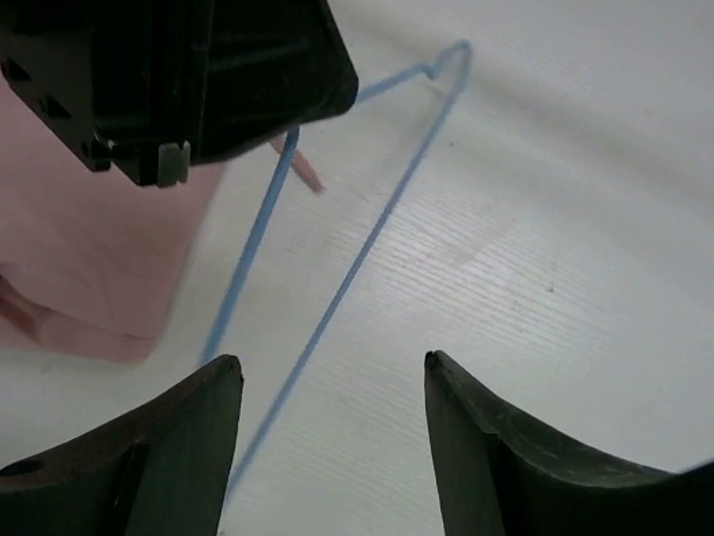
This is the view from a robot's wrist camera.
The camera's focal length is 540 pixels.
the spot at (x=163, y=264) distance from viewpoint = 12 in
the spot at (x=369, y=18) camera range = 16 in
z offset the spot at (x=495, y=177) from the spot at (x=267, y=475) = 2 in
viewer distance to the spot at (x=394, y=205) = 15 in
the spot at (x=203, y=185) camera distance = 13 in
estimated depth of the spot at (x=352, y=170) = 15 in
